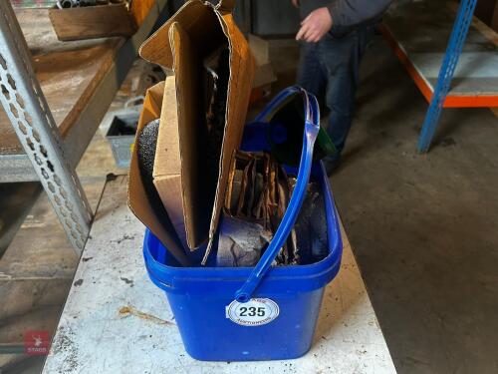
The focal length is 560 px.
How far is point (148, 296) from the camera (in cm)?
96.1
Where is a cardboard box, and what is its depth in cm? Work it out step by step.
Location: (139, 189)
Opposite edges: (147, 90), (181, 263)
Apparent size = √((181 − 147)² + (263 − 90)²) = 176 px
Real size ≈ 24.5 cm
Depth = focal length × real size / apparent size = 560 × 24.5 / 176 = 78.0 cm
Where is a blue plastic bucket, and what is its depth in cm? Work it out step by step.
Location: (251, 293)
Opposite edges: (183, 343), (337, 221)
Apparent size = √((337 − 183)² + (343 − 221)²) = 196 px
Real size ≈ 27.1 cm
Depth = focal length × real size / apparent size = 560 × 27.1 / 196 = 77.4 cm
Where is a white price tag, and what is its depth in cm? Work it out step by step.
Location: (253, 311)
Opposite edges: (226, 313), (279, 310)
Apparent size = √((279 − 226)² + (313 − 310)²) = 53 px
Real size ≈ 7.4 cm
Depth = focal length × real size / apparent size = 560 × 7.4 / 53 = 78.2 cm
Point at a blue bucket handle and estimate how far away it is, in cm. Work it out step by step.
Location: (297, 189)
Opposite edges: (249, 299), (309, 94)
Apparent size = √((309 − 249)² + (299 − 94)²) = 214 px
Real size ≈ 27.3 cm
Depth = focal length × real size / apparent size = 560 × 27.3 / 214 = 71.4 cm
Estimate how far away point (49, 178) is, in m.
0.968
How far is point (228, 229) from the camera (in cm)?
78.2
